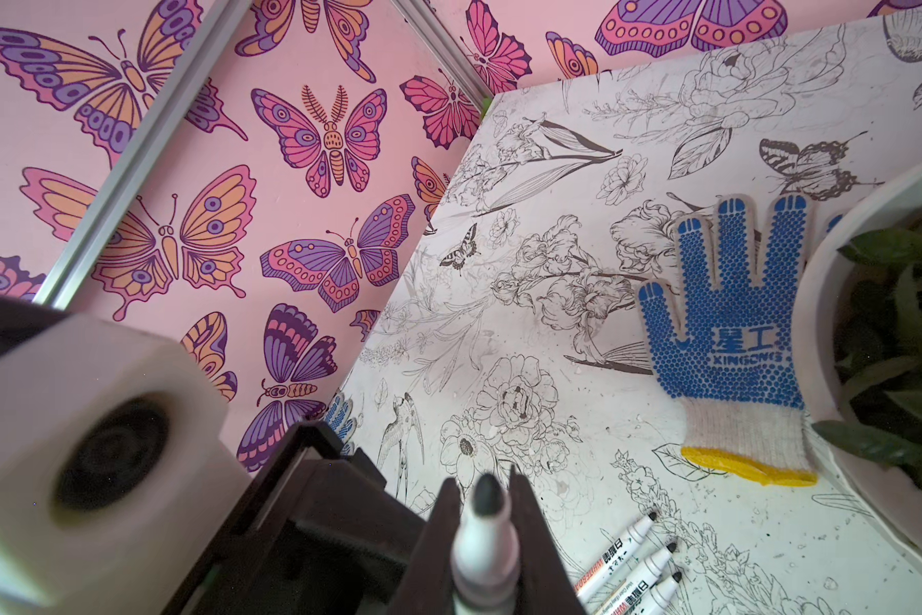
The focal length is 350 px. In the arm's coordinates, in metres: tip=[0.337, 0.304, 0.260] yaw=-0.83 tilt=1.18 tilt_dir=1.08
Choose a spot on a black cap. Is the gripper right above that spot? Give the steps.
Black cap: at (489, 500)
Spot straight below the gripper: (478, 497)
Offset right in the picture ~ 0.013 m
Offset up in the picture ~ -0.002 m
Picture right, in the arm's axes = (cos(yaw), sin(yaw)) = (cos(-0.83), sin(-0.83)) = (0.675, -0.738)
Picture up, in the arm's axes = (-sin(yaw), cos(yaw)) = (0.738, 0.675)
Move = offset right * picture right + offset up * picture up = 0.013 * (0.675, -0.738) + (-0.002) * (0.738, 0.675) = (0.007, -0.011) m
Goal = tip + move = (0.337, 0.304) + (0.007, -0.011) = (0.344, 0.293) m
Distance to move = sqrt(0.007**2 + (-0.011)**2) = 0.013 m
Lined up (within 0.02 m)? 0.013 < 0.02, so yes
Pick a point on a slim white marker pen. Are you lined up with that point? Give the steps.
Slim white marker pen: at (626, 543)
Spot straight below the gripper: (478, 497)
Offset right in the picture ~ -0.051 m, ignoring height (the point only appears right of the landing spot because of the viewpoint)
Offset up in the picture ~ -0.009 m
Picture right, in the arm's axes = (cos(yaw), sin(yaw)) = (cos(-0.83), sin(-0.83)) = (0.675, -0.738)
Picture up, in the arm's axes = (-sin(yaw), cos(yaw)) = (0.738, 0.675)
Move = offset right * picture right + offset up * picture up = -0.051 * (0.675, -0.738) + (-0.009) * (0.738, 0.675) = (-0.041, 0.032) m
Goal = tip + move = (0.337, 0.304) + (-0.041, 0.032) = (0.296, 0.336) m
Distance to move = sqrt((-0.041)**2 + 0.032**2) = 0.052 m
Lined up (within 0.02 m)? 0.052 >= 0.02, so no
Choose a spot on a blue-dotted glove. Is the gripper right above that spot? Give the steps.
Blue-dotted glove: at (718, 347)
Spot straight below the gripper: (478, 497)
Offset right in the picture ~ 0.057 m
Offset up in the picture ~ 0.114 m
Picture right, in the arm's axes = (cos(yaw), sin(yaw)) = (cos(-0.83), sin(-0.83)) = (0.675, -0.738)
Picture up, in the arm's axes = (-sin(yaw), cos(yaw)) = (0.738, 0.675)
Move = offset right * picture right + offset up * picture up = 0.057 * (0.675, -0.738) + 0.114 * (0.738, 0.675) = (0.123, 0.035) m
Goal = tip + move = (0.337, 0.304) + (0.123, 0.035) = (0.460, 0.339) m
Distance to move = sqrt(0.123**2 + 0.035**2) = 0.128 m
Lined up (within 0.02 m)? 0.128 >= 0.02, so no
